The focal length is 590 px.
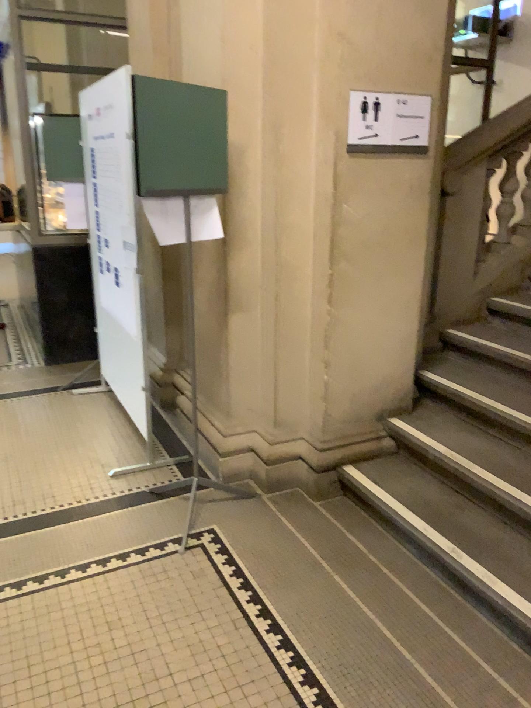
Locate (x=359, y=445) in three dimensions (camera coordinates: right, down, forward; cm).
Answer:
(46, 46, 291)

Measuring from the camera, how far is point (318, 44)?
241cm

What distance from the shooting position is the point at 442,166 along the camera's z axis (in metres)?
3.23

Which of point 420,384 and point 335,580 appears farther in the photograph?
point 420,384

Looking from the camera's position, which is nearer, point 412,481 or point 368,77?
point 368,77

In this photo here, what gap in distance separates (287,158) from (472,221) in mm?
1424

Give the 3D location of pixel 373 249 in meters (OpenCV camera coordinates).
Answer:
(0.49, -0.47, 2.69)

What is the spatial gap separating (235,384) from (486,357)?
140 centimetres

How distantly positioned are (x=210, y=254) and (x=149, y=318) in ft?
1.40

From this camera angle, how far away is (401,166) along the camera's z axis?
2619 millimetres

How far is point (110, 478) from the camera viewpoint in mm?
2973

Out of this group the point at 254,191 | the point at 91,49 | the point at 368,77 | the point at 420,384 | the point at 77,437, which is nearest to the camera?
the point at 368,77

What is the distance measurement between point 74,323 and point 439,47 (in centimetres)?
326

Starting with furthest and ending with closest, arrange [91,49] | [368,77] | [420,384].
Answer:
[91,49], [420,384], [368,77]

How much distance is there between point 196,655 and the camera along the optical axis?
192cm

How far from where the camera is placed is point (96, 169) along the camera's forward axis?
133 inches

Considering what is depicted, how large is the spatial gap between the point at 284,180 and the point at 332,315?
640mm

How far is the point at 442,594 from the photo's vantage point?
7.20 ft

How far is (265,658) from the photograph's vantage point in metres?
1.91

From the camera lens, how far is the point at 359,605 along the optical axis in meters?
2.14

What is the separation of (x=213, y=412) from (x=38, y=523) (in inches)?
37.3

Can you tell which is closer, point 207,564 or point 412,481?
point 207,564

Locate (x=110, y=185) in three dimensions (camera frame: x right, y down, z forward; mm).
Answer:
(-869, -928, 3295)
